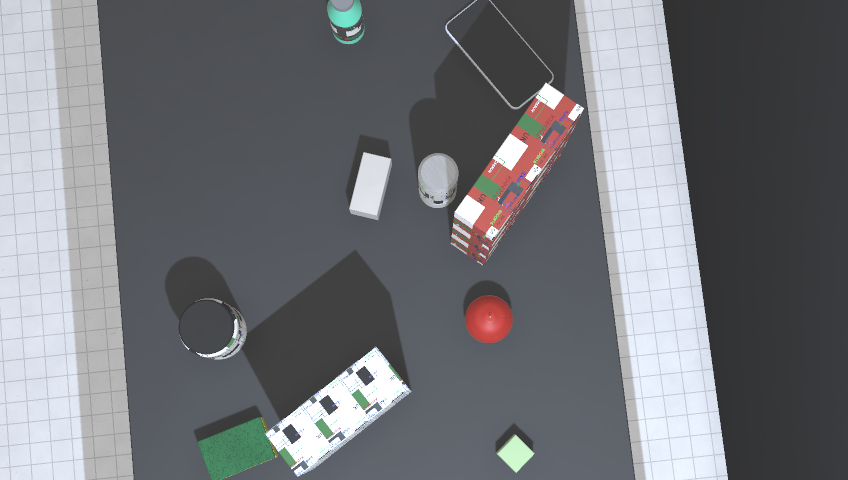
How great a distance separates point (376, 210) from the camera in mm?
1755

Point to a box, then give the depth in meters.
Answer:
[370,186], 1.759 meters

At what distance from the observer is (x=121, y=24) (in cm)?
183.9

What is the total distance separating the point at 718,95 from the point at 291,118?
0.77 m

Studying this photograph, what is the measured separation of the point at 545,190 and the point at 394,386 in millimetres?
415

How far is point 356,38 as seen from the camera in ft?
5.96

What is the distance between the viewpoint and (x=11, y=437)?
242.1 cm

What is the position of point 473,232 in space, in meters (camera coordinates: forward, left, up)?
(1.562, -0.060, 0.009)

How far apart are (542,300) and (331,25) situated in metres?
0.48

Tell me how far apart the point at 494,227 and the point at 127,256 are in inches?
22.68

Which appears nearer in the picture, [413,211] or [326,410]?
[326,410]

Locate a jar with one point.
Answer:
(212, 329)

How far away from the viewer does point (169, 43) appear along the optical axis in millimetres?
1835

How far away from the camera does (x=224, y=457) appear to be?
1.72m

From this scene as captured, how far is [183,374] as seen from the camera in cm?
177.2

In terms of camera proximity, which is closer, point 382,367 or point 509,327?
point 382,367

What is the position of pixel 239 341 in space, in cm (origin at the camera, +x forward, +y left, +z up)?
(172.8, 24.9, -13.7)

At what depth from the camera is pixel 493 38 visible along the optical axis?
1825 mm

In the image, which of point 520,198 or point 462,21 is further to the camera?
point 462,21
